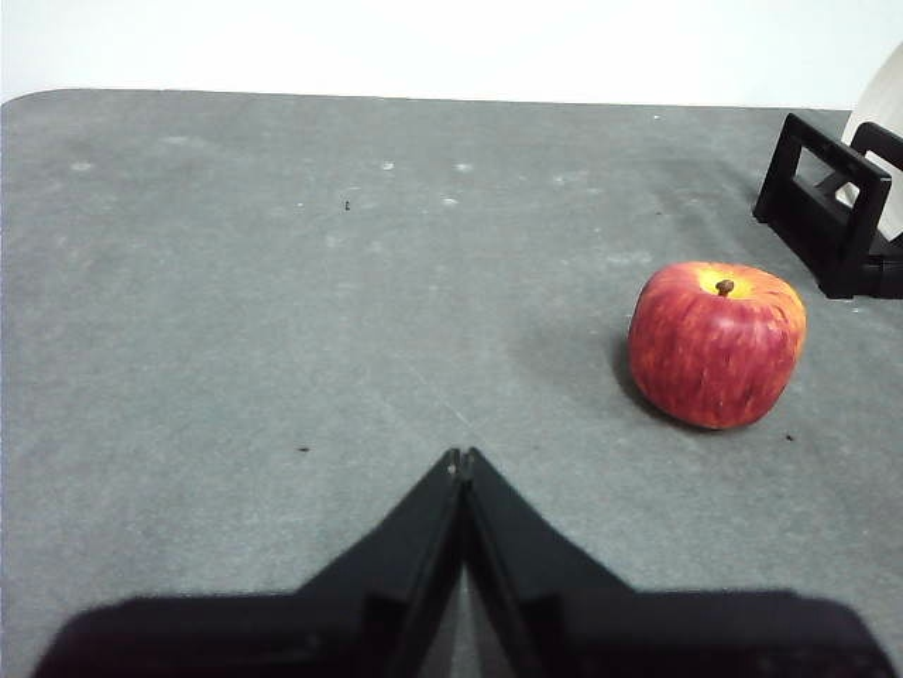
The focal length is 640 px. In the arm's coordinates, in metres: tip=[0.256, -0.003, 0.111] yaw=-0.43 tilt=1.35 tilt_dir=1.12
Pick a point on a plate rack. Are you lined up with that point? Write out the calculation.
Plate rack: at (834, 206)
Going straight down, the gripper lands: below the image
Offset right in the image ~ 0.242 m
Offset up in the image ~ 0.293 m
Image right, in the arm's axes = (cos(yaw), sin(yaw)) = (cos(-0.43), sin(-0.43)) = (0.909, -0.417)
Image up, in the arm's axes = (-sin(yaw), cos(yaw)) = (0.417, 0.909)
Move = offset right * image right + offset up * image up = 0.242 * (0.909, -0.417) + 0.293 * (0.417, 0.909) = (0.342, 0.165) m
Target = tip + move = (0.256, -0.003) + (0.342, 0.165) = (0.598, 0.162) m
Length of the move = sqrt(0.342**2 + 0.165**2) = 0.380 m
Lined up (within 0.02 m)? 0.380 >= 0.02, so no
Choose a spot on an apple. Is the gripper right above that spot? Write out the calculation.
Apple: at (717, 345)
Going straight down, the gripper lands: below the image
Offset right in the image ~ 0.107 m
Offset up in the image ~ 0.120 m
Image right, in the arm's axes = (cos(yaw), sin(yaw)) = (cos(-0.43), sin(-0.43)) = (0.909, -0.417)
Image up, in the arm's axes = (-sin(yaw), cos(yaw)) = (0.417, 0.909)
Move = offset right * image right + offset up * image up = 0.107 * (0.909, -0.417) + 0.120 * (0.417, 0.909) = (0.147, 0.064) m
Target = tip + move = (0.256, -0.003) + (0.147, 0.064) = (0.403, 0.061) m
Length of the move = sqrt(0.147**2 + 0.064**2) = 0.160 m
Lined up (within 0.02 m)? 0.160 >= 0.02, so no
